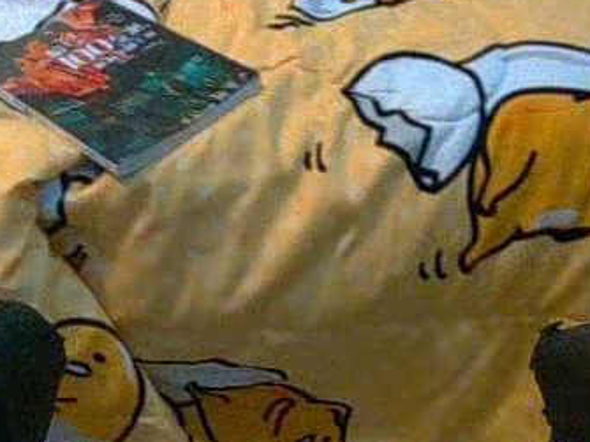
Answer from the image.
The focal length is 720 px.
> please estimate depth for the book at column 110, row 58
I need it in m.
0.567 m.
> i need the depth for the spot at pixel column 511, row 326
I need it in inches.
23.0 in.
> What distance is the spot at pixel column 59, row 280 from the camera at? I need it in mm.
492 mm.
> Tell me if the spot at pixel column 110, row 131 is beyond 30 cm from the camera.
Yes.
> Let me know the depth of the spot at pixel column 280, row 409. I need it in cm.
62.2 cm.
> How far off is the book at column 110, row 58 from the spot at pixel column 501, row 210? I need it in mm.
320 mm.
